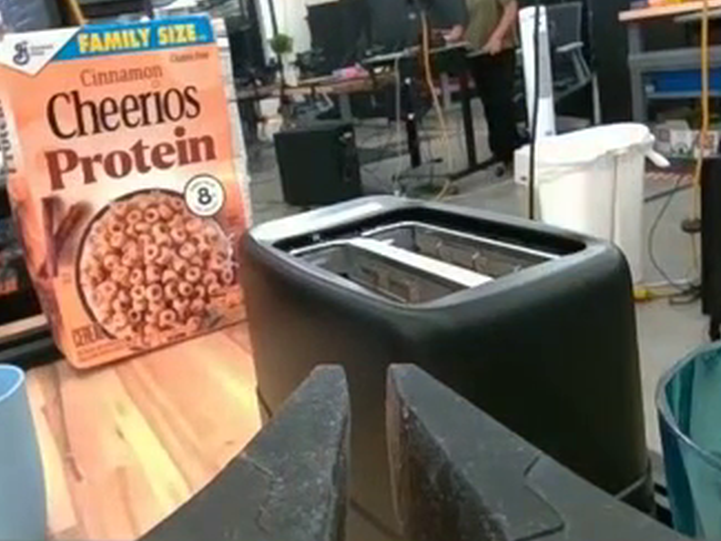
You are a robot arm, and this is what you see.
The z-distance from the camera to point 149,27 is 65.6 cm.
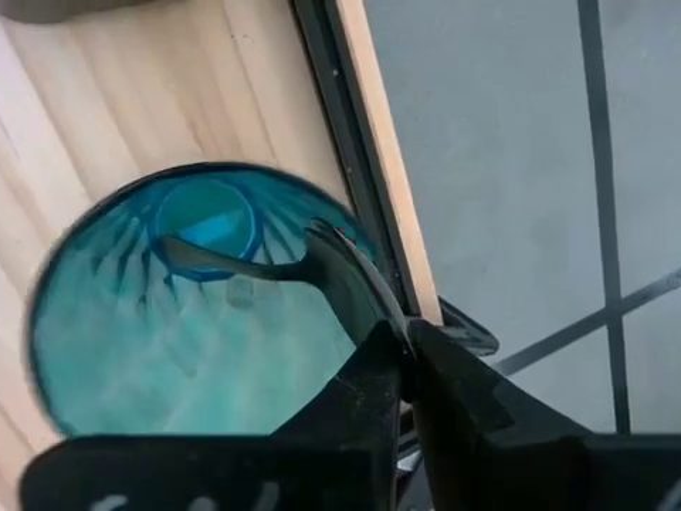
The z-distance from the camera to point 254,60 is 25.8 cm.
